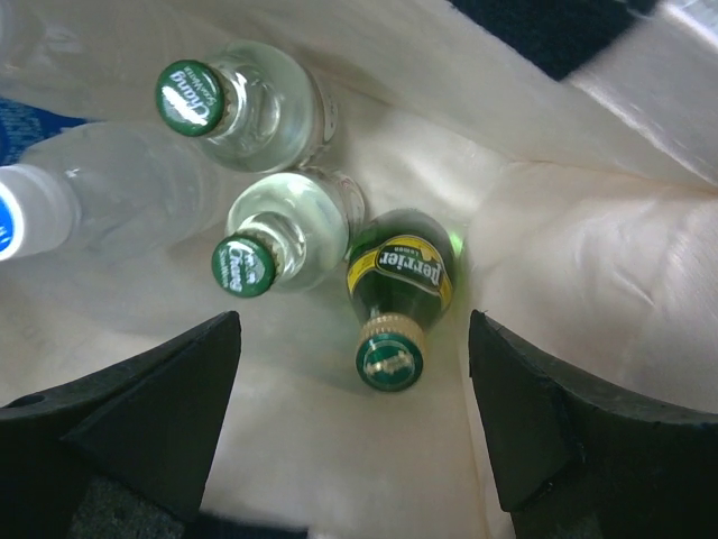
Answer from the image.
From the camera's view, which side of the green Perrier bottle at (402,258) should you push, left or right, to slide it away from the beverage bottle at (260,115)?
left

Is it wrong to say that the beverage bottle at (260,115) sits right of the green Perrier bottle at (402,258) from the camera's point of view?
yes

